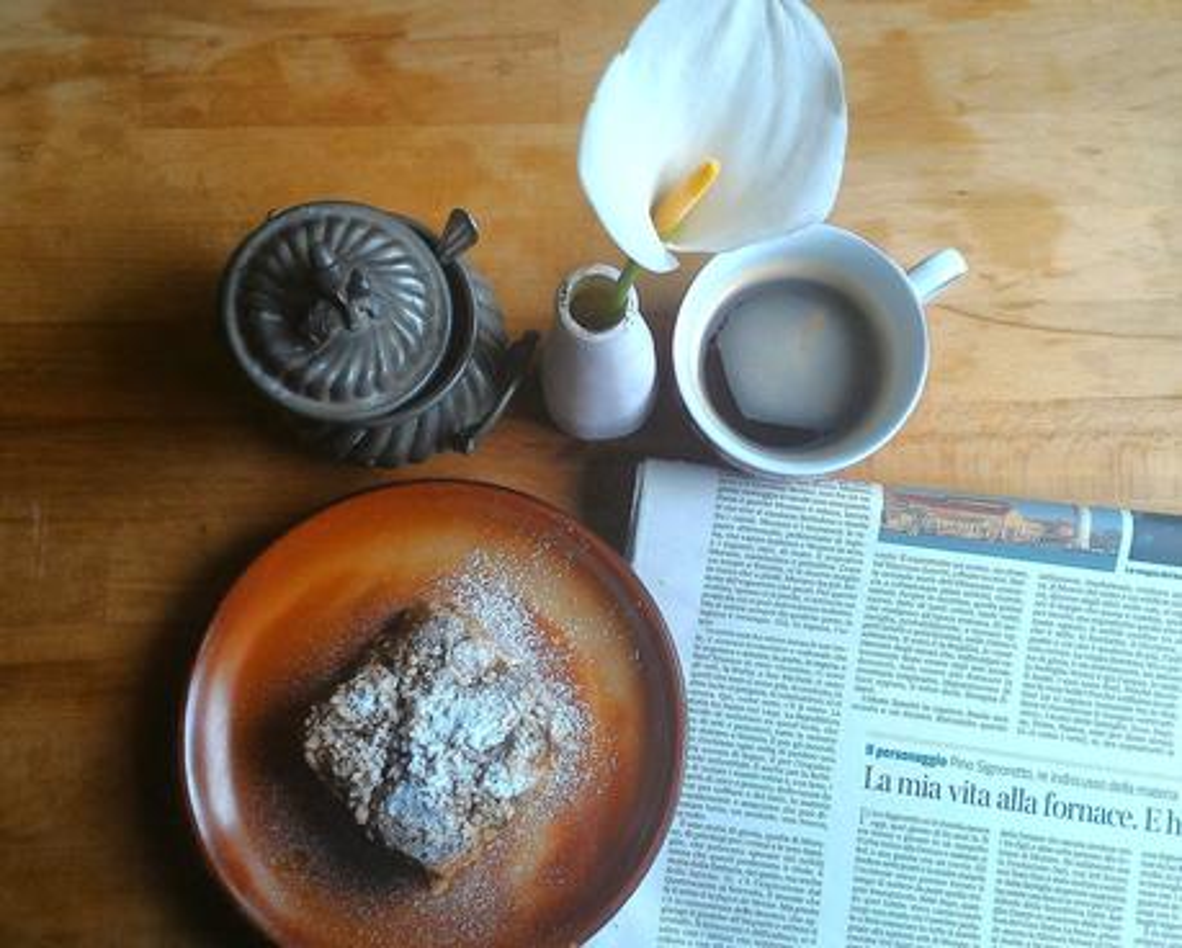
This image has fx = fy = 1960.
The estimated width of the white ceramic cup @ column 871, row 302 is 90 mm.
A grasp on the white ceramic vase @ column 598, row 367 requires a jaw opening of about 42 mm.
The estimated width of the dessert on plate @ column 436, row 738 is 83 mm.
